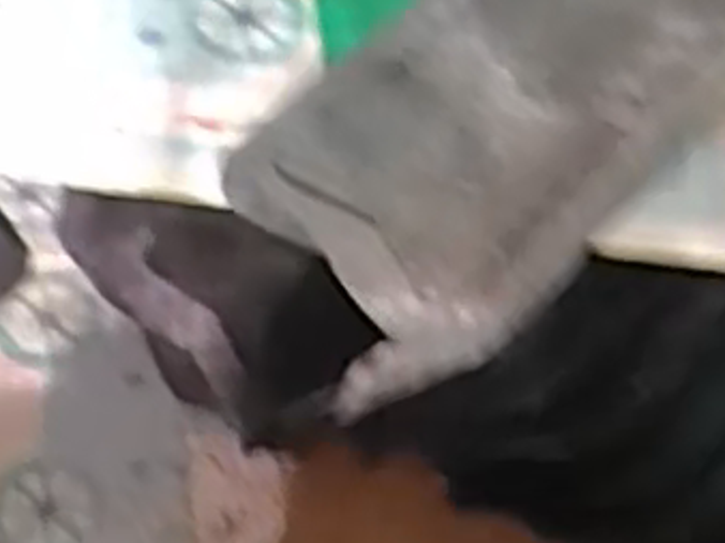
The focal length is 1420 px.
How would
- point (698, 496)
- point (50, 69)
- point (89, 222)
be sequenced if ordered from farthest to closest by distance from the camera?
point (89, 222), point (50, 69), point (698, 496)

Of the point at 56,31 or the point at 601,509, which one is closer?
the point at 601,509

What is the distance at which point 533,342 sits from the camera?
0.408 m

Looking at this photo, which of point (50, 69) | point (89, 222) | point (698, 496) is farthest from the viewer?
point (89, 222)

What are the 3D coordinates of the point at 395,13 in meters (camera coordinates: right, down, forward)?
(0.011, -0.084, 0.464)

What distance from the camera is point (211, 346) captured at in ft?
1.590

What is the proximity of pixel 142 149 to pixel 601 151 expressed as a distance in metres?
0.139

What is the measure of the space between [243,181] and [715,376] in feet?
0.474

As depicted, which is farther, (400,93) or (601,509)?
(400,93)

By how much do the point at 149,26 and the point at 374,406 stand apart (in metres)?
0.143

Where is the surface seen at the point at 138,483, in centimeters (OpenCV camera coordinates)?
(-7.5, 7.1, 47.1)

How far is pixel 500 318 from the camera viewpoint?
411 millimetres

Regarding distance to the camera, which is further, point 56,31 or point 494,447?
point 56,31

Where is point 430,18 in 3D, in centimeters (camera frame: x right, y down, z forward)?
(2.2, -8.2, 46.1)

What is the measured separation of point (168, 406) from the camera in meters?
0.489

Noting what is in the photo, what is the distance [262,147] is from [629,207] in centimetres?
11.1

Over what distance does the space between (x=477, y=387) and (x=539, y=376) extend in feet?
0.059

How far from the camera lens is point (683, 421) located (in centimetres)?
39.9

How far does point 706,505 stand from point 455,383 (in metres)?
0.073

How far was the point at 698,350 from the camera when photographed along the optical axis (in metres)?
0.413

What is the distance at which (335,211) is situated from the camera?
16.24 inches

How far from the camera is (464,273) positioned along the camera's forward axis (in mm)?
413

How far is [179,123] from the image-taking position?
0.430 metres
